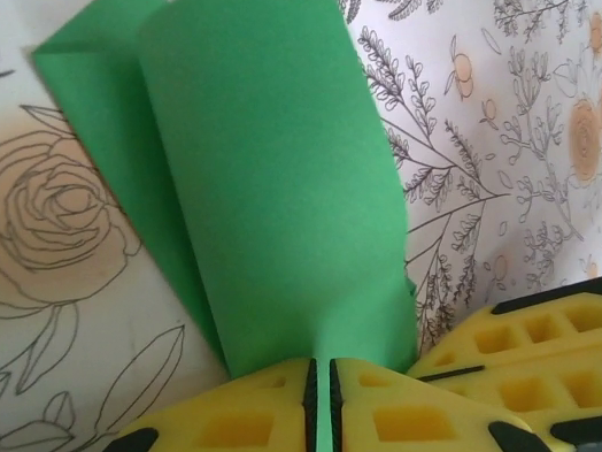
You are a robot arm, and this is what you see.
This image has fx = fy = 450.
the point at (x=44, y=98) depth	0.066 meters
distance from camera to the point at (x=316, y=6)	0.066 meters
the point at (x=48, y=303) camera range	0.068 meters
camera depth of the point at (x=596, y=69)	0.212 meters
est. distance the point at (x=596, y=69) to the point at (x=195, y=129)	0.224 meters
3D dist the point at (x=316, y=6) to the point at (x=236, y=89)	0.017 meters
